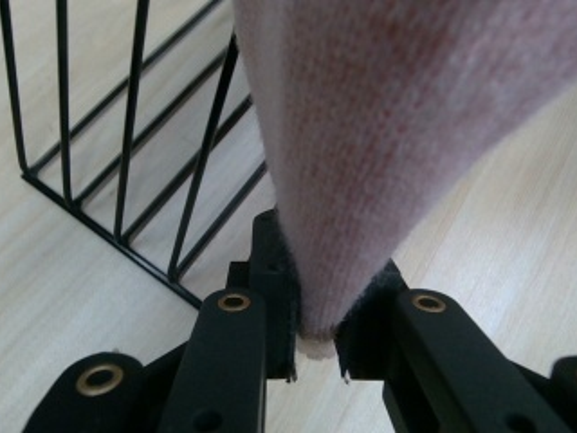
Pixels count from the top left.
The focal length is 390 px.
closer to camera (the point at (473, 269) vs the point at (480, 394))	The point at (480, 394)
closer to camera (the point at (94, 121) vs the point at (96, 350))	The point at (96, 350)
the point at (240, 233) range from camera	202 millimeters
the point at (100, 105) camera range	218 millimeters
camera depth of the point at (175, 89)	230 millimeters
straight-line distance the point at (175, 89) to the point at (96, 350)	150 millimeters
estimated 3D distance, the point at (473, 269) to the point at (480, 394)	178 millimeters
